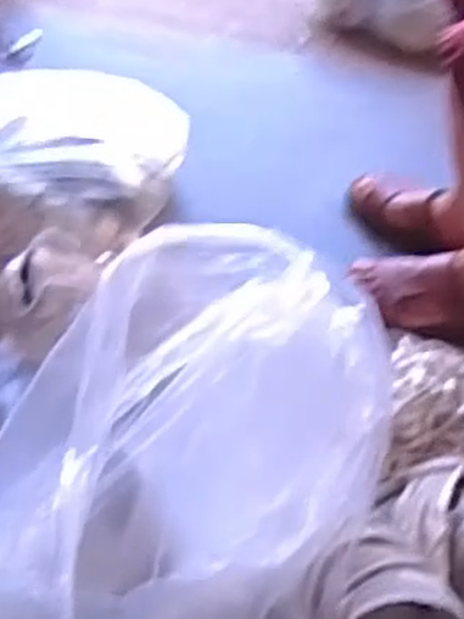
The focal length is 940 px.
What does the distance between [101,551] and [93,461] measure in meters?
0.087

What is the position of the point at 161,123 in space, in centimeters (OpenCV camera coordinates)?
(-10.3, -26.9, 135.1)

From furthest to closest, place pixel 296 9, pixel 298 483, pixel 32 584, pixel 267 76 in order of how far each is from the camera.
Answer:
pixel 296 9 > pixel 267 76 > pixel 298 483 > pixel 32 584

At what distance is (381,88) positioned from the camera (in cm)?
167.8

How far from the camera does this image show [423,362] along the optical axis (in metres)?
1.189

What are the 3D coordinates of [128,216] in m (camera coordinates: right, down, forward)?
(-0.142, -0.127, 1.272)

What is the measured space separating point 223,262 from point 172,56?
0.869 meters

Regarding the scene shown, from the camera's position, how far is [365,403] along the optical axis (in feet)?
3.066

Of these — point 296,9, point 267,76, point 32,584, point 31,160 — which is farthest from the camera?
point 296,9

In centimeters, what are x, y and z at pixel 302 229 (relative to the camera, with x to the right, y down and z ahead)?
(11.0, -12.5, 146.6)

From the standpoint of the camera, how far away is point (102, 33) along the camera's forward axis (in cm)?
174.3

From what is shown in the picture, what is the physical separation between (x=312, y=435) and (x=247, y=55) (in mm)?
1019

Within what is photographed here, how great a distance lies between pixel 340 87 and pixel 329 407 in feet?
3.017

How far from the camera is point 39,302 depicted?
1040 mm

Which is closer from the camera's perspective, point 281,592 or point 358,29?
point 281,592

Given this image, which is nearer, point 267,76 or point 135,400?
point 135,400

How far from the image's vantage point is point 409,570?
923 mm

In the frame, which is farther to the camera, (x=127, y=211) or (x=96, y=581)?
(x=127, y=211)

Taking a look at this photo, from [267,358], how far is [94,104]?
0.606m

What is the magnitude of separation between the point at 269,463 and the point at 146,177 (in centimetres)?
53.7

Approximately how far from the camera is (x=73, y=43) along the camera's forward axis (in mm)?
1687

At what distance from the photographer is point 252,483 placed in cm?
88.3

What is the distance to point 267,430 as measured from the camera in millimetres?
890
